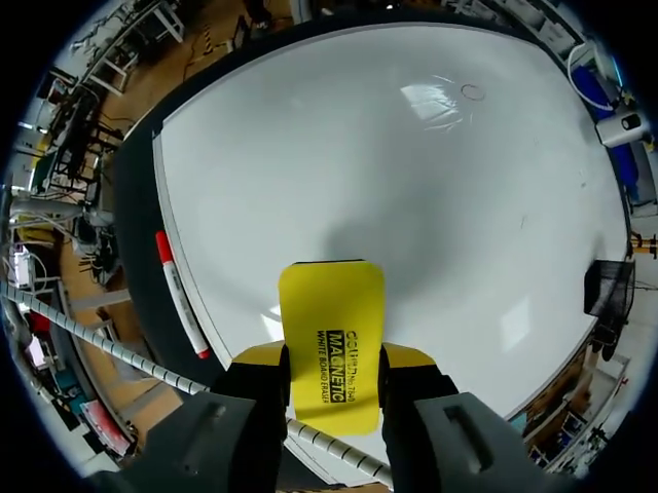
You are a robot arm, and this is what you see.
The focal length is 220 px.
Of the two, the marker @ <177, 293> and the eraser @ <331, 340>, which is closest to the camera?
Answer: The closer one is the eraser.
